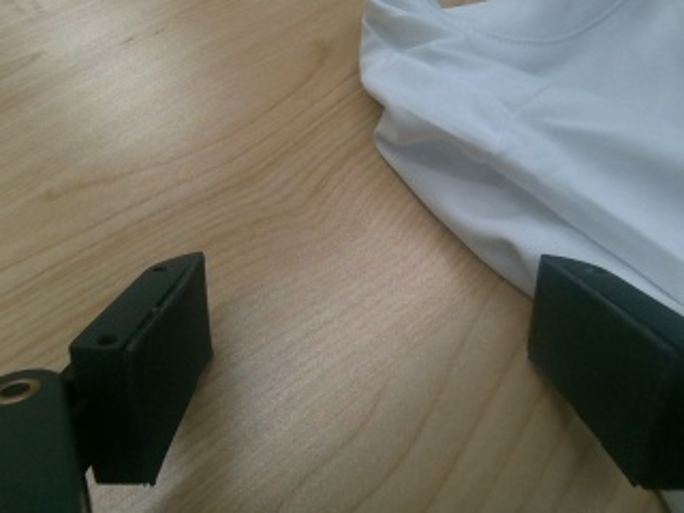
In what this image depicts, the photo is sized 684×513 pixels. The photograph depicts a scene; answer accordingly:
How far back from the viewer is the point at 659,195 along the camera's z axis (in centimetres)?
10.0

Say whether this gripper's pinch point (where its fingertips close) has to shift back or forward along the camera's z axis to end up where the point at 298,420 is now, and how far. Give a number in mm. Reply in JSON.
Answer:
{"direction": "back", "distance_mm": 18}

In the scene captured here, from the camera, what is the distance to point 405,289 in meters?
0.111

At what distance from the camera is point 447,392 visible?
0.326ft

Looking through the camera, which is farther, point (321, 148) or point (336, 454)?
point (321, 148)

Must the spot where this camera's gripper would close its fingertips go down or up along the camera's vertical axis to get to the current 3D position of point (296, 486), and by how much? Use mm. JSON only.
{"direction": "down", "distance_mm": 37}

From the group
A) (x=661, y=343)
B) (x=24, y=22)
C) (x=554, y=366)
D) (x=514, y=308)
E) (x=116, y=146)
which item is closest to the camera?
(x=661, y=343)

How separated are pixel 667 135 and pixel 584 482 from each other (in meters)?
0.074

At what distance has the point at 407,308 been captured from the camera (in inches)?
4.28

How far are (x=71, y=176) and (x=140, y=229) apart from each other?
2.9 centimetres

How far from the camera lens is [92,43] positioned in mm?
153

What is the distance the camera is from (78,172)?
0.126 metres

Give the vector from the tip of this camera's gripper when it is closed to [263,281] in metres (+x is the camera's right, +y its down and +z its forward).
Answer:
(-0.025, -0.002, -0.002)

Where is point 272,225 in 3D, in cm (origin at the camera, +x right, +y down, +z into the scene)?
(-1.8, -0.8, 11.9)

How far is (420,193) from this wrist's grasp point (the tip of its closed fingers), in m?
0.029

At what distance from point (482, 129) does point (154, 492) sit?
0.334ft

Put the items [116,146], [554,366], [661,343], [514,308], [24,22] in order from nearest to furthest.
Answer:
[661,343] < [554,366] < [514,308] < [116,146] < [24,22]

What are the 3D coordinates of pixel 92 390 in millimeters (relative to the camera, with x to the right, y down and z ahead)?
(-34, 18, 61)

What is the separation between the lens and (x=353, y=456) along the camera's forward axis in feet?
0.304

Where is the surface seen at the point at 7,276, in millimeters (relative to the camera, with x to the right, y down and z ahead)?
(-82, 5, 110)

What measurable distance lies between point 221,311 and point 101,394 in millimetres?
46

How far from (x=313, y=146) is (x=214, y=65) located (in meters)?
0.048

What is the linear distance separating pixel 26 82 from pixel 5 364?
95mm

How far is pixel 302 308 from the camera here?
0.108m

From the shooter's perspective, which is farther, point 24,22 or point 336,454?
point 24,22

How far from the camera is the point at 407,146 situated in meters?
0.122

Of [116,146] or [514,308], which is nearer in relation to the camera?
[514,308]
